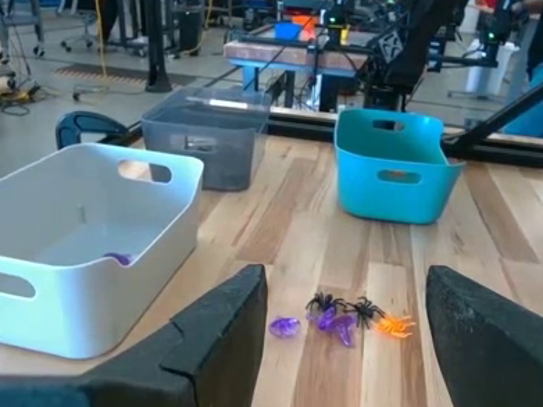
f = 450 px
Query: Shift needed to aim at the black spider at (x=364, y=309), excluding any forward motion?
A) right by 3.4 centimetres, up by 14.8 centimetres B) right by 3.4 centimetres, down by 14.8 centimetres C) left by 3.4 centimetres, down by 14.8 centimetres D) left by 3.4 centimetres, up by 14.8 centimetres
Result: B) right by 3.4 centimetres, down by 14.8 centimetres
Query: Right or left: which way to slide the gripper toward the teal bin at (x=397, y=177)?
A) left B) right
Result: B) right
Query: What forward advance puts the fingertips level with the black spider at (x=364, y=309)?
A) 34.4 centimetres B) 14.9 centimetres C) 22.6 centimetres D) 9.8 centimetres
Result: C) 22.6 centimetres
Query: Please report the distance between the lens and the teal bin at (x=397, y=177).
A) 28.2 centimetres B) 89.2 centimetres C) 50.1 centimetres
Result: C) 50.1 centimetres
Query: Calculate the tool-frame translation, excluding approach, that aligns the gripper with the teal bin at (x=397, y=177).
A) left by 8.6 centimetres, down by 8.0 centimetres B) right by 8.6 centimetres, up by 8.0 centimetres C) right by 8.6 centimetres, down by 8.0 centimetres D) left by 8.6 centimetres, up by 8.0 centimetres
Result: C) right by 8.6 centimetres, down by 8.0 centimetres
